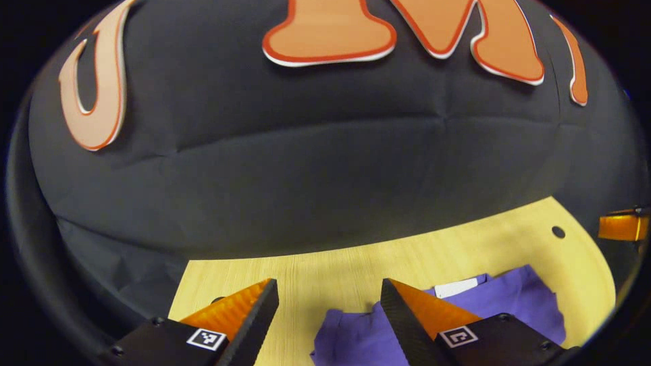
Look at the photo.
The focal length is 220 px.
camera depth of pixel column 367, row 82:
217mm
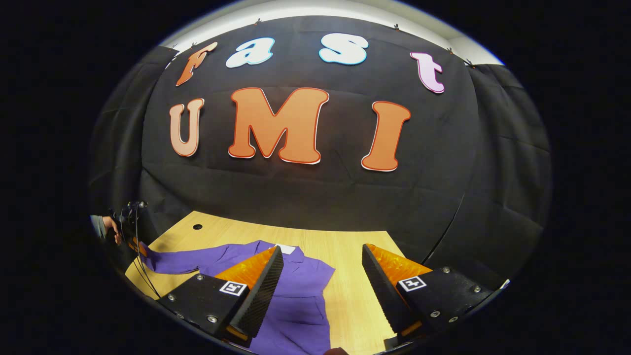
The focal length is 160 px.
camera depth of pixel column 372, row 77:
414mm
